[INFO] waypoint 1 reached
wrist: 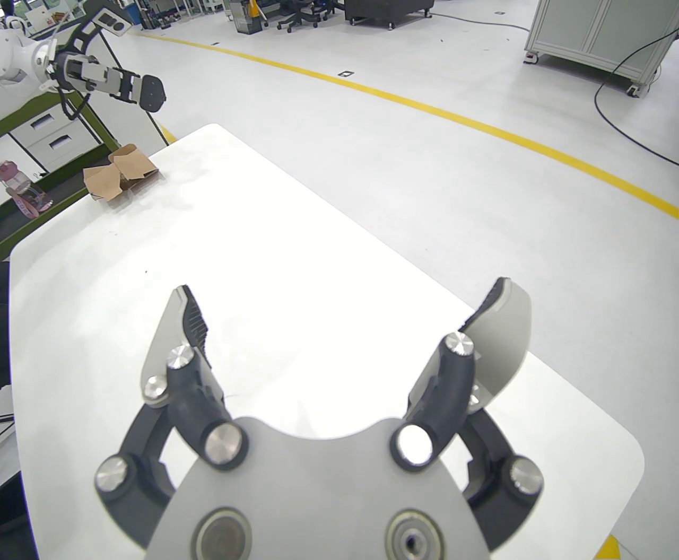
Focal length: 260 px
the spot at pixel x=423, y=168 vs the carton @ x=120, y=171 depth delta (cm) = 85
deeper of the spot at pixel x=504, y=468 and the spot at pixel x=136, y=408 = spot at pixel x=136, y=408
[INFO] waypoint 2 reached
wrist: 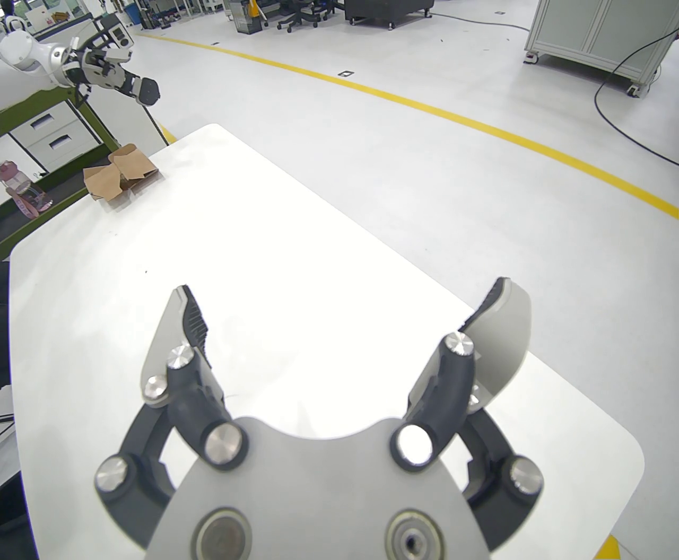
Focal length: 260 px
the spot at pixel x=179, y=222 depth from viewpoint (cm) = 48
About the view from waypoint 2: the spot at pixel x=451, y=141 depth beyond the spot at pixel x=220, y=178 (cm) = 96
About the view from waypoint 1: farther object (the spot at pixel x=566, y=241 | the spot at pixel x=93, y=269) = spot at pixel x=566, y=241
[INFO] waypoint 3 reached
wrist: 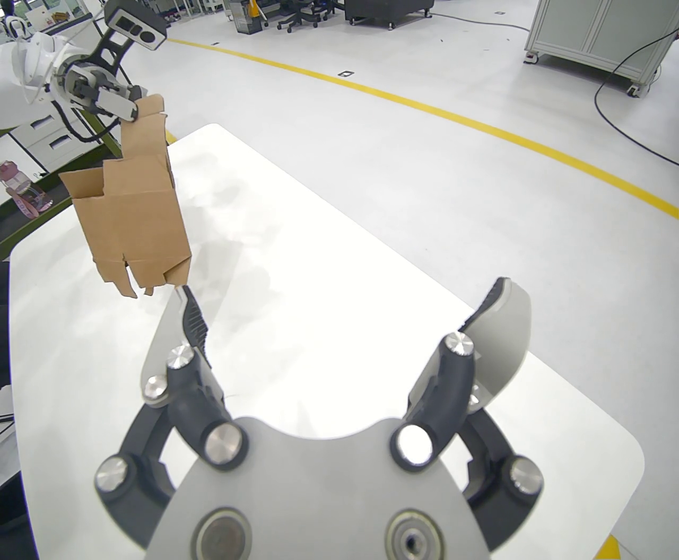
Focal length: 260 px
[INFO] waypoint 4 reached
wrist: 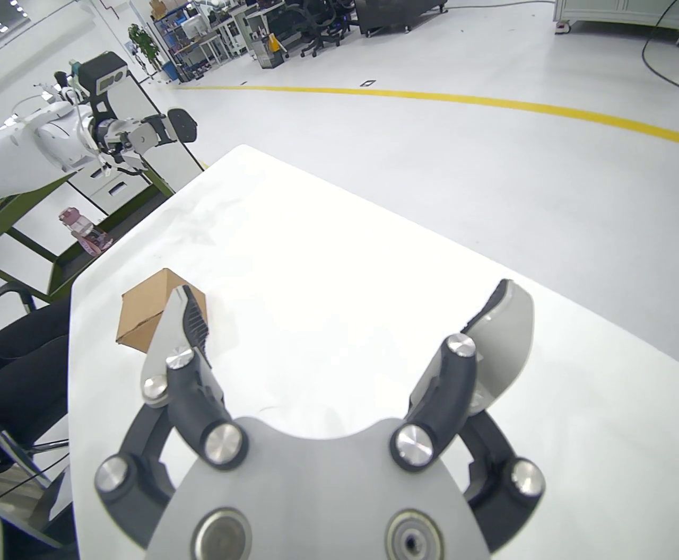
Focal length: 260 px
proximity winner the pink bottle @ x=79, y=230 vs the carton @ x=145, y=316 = carton
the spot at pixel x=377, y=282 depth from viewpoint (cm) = 32
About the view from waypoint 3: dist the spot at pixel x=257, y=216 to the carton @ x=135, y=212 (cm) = 21
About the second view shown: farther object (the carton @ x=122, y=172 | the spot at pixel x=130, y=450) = carton @ x=122, y=172
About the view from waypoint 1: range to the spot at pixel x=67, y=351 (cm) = 36
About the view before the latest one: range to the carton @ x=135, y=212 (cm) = 28
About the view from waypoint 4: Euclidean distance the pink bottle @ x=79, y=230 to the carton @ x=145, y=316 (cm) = 95
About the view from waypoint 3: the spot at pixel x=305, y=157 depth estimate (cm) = 143
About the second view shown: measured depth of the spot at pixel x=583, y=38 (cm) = 145
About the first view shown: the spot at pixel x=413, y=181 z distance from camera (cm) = 134
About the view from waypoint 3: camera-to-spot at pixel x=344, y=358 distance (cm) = 31
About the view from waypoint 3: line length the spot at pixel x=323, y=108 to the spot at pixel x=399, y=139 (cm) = 59
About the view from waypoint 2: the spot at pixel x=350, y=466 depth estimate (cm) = 5
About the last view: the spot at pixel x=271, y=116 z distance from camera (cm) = 211
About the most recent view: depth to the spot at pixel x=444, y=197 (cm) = 116
